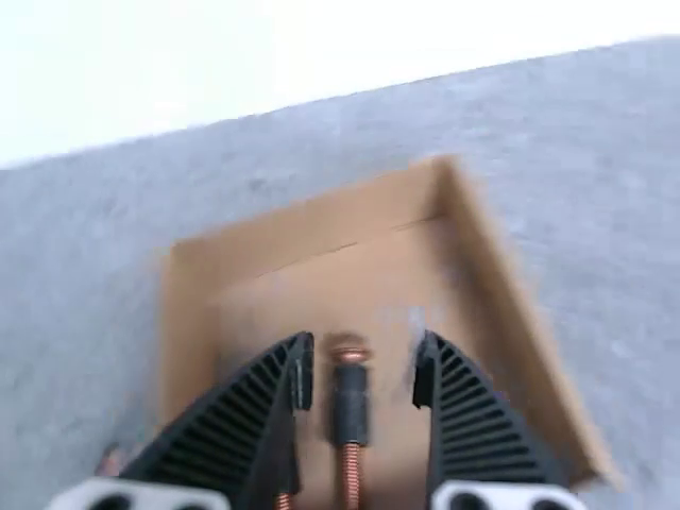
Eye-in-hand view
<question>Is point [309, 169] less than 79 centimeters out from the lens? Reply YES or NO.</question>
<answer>YES</answer>
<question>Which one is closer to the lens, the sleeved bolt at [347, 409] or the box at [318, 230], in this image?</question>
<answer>sleeved bolt</answer>
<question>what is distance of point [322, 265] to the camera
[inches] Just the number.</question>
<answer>11</answer>
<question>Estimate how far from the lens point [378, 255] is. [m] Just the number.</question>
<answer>0.27</answer>
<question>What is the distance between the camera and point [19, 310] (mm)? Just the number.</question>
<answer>313</answer>
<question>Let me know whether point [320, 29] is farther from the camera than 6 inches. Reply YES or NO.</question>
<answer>YES</answer>
